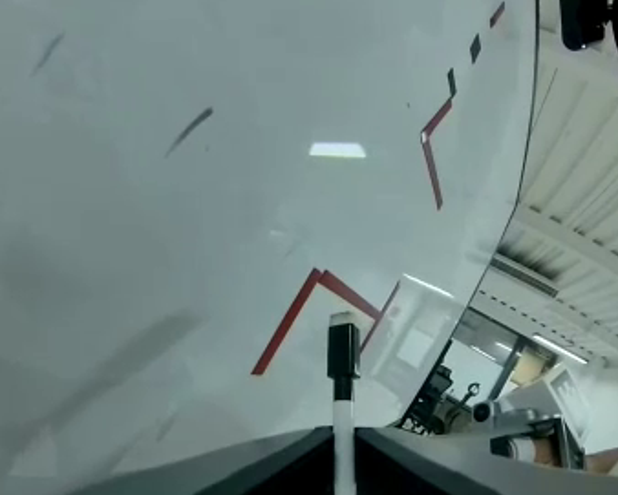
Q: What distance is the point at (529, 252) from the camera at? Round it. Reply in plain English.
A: About 283 cm from the camera.
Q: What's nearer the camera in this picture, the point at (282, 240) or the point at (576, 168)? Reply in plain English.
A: The point at (282, 240) is closer to the camera.
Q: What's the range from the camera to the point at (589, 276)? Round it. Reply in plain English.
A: 229 cm from the camera.
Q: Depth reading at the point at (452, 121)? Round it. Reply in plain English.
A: Close to 25 cm.
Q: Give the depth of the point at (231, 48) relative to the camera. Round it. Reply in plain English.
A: Estimated at 10 cm.
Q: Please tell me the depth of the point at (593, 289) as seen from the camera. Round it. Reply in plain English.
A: 236 cm or so.
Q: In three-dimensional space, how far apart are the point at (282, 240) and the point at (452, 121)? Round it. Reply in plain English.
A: My estimate is 22 cm.
